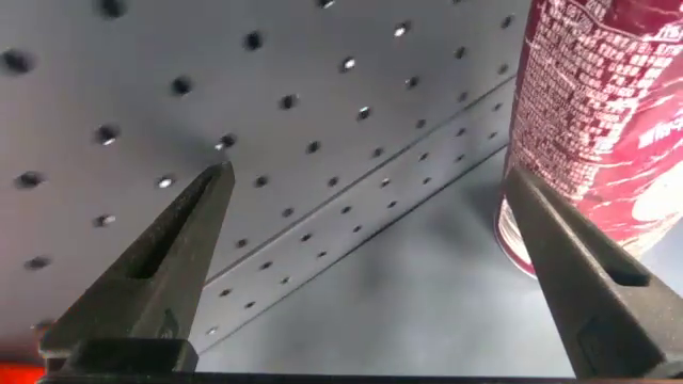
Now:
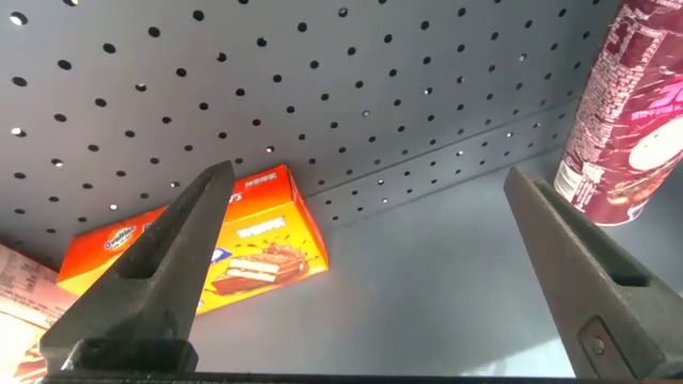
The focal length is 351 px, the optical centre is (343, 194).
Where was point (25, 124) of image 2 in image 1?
out of view
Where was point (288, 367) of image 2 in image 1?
out of view
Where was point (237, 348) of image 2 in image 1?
out of view
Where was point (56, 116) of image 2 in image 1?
out of view
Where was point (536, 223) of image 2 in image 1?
on the gripper
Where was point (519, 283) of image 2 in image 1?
out of view
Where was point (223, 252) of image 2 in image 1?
out of view
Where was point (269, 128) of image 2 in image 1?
out of view
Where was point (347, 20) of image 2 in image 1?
out of view
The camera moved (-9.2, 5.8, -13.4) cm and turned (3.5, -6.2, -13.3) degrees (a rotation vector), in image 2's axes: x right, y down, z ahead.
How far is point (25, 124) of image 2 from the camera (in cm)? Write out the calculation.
Match in image 1: out of view, so can't triangulate
Depth by eye ≈ 19.4 cm
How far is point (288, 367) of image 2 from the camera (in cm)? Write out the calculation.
Match in image 1: out of view, so can't triangulate
Depth by eye ≈ 26.7 cm
